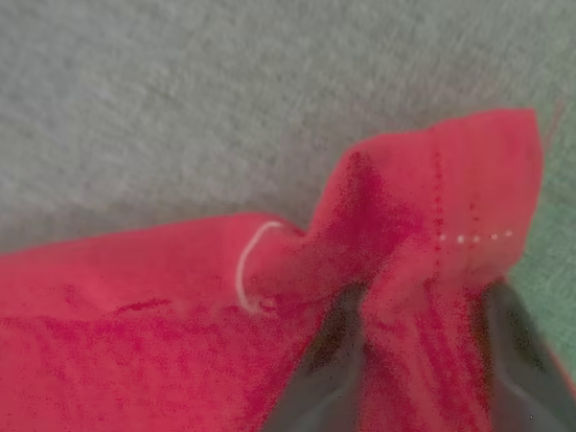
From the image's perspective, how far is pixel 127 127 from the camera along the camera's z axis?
0.109 meters

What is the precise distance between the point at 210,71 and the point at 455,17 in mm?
48

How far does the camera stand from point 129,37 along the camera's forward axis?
107 millimetres

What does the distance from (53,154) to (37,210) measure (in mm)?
12

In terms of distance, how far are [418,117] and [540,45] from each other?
27 millimetres

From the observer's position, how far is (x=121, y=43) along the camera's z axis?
0.108 m

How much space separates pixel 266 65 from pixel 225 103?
0.011 m

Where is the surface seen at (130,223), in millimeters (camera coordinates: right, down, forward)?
(-30, 1, 110)

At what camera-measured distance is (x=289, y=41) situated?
10.0cm

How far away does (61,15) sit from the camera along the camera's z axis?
0.362 feet

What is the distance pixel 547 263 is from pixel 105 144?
90 millimetres

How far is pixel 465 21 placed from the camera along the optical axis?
92mm

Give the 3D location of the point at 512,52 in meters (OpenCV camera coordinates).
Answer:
(0.042, -0.031, 0.090)

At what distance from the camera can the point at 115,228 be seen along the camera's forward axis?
0.364 ft

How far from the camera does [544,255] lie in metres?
0.092

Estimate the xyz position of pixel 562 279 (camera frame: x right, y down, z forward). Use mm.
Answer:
(53, 13, 92)

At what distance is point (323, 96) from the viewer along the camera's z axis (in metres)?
0.100
